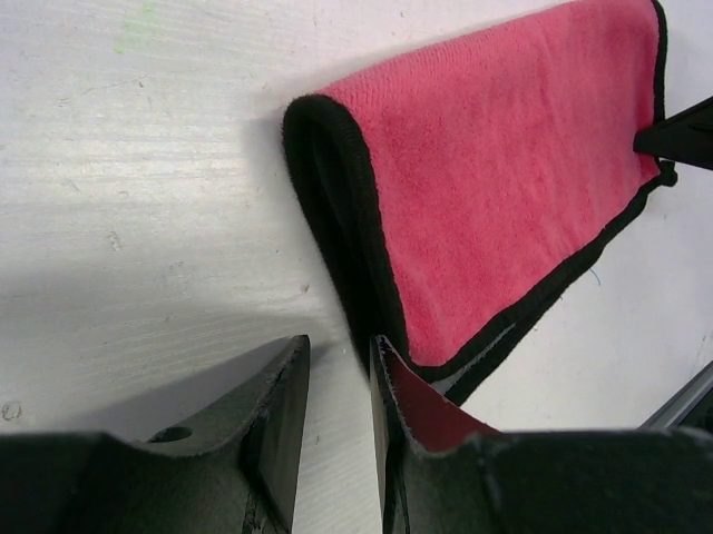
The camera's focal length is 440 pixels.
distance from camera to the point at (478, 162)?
Around 194 mm.
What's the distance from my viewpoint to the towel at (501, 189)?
Around 207 mm.
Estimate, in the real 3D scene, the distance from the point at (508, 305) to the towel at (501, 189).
Around 57 mm.
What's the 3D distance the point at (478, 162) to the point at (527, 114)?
Around 47 mm.
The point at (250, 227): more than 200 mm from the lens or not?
No.
